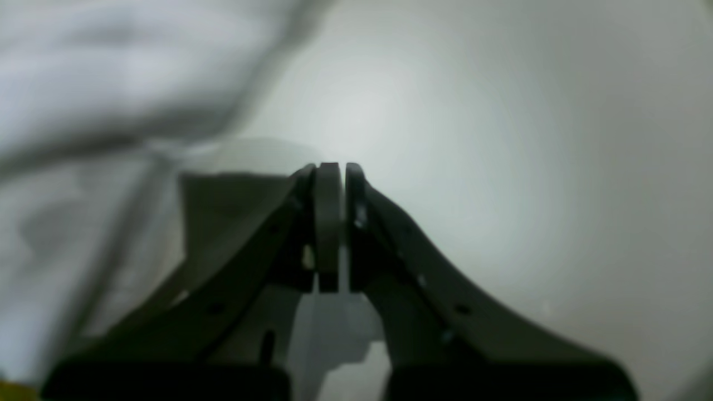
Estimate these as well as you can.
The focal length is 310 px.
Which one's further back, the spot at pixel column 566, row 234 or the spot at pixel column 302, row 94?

The spot at pixel column 566, row 234.

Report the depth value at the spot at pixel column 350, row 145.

4.4 in.

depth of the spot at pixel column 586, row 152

5.1 in.

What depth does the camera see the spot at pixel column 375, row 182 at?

4.6 in.

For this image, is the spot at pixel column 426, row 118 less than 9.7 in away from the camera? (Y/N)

Y.

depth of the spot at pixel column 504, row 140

4.8 in.

